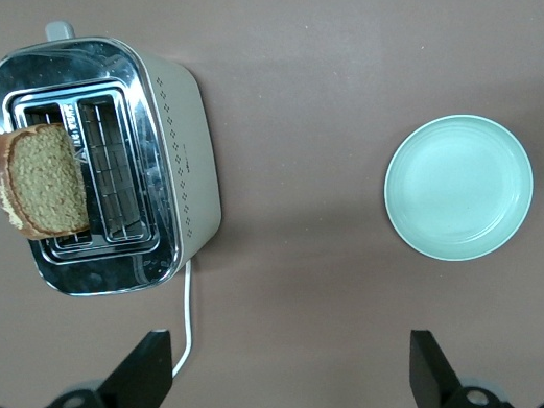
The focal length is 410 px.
Q: Determine whether a 30cm forward translation of the gripper leaves the fingertips short of the point level with the toaster at pixel (127, 105).
A: Nope.
Q: Compared with the toaster at pixel (127, 105), is the bread slice at pixel (34, 168) down or up in the picture?
A: down
Q: Looking at this image, is the toaster at pixel (127, 105) placed to the right or the left of the bread slice at pixel (34, 168)?
A: right
Q: Gripper fingertips to the pale green plate at pixel (458, 175), straight line: more than 26cm?
A: Yep.
